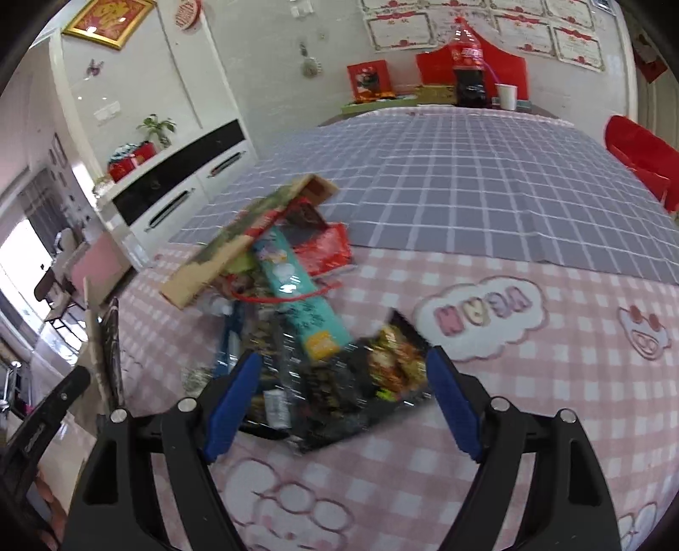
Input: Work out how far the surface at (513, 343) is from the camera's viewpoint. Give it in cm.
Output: around 12.9 centimeters
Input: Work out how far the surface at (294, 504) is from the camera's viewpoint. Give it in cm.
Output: around 9.7 centimeters
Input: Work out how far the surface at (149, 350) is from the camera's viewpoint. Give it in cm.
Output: around 20.3 centimeters
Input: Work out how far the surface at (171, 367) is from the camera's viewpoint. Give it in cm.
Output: around 18.2 centimeters
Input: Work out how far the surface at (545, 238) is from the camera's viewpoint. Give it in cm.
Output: around 17.7 centimeters
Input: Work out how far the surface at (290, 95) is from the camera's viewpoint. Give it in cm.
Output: around 106.1 centimeters
